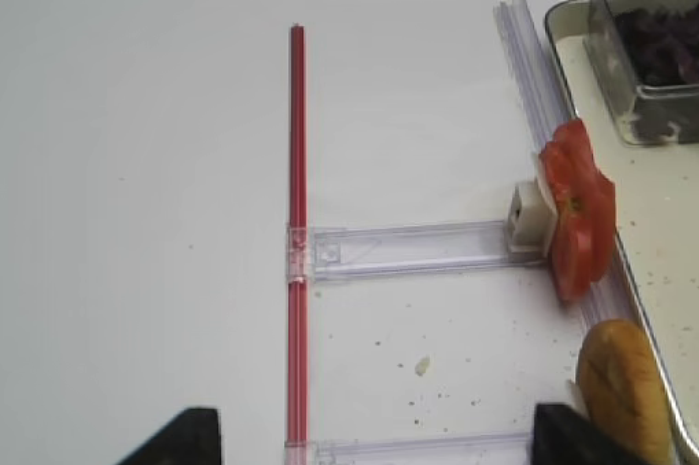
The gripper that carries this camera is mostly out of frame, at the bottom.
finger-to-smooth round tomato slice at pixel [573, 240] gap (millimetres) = 257
